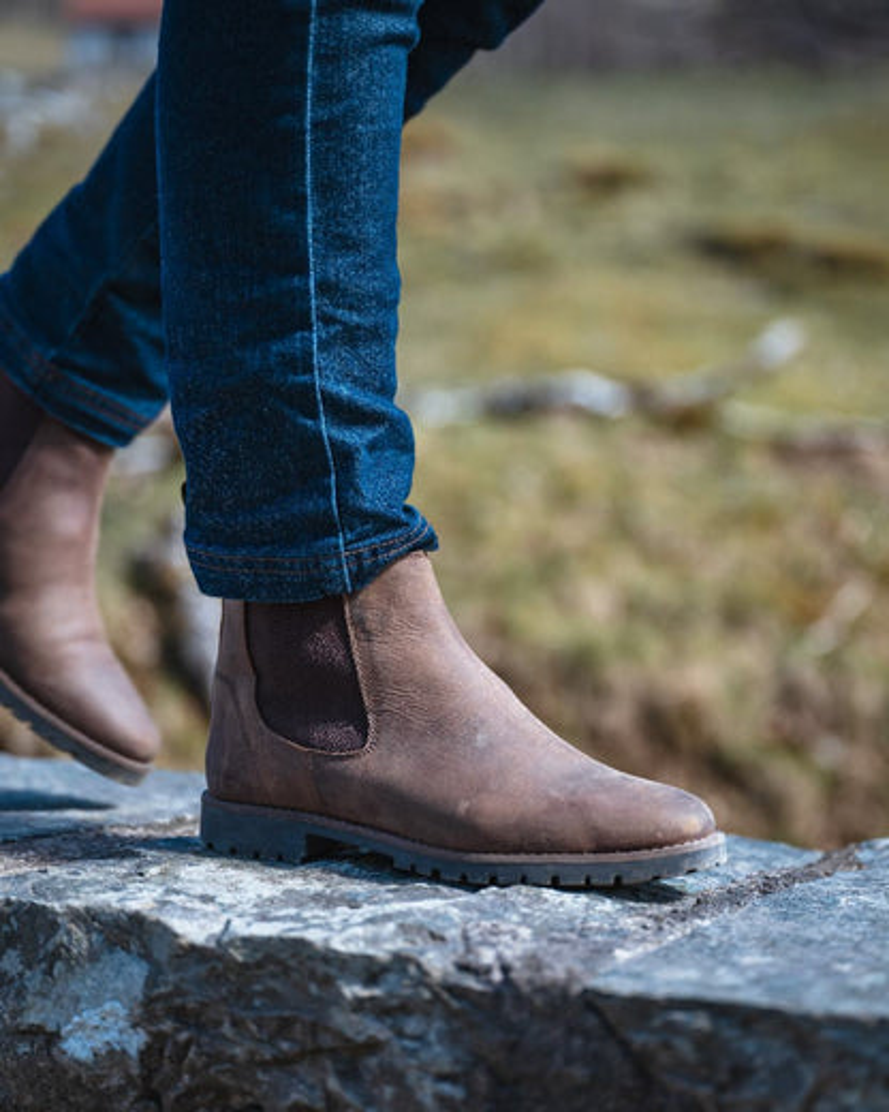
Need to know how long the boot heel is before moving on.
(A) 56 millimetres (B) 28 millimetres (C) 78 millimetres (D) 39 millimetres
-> C
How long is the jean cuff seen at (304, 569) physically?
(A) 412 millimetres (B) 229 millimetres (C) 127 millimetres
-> C
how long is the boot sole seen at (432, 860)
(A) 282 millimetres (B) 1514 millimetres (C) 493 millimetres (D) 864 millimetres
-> A
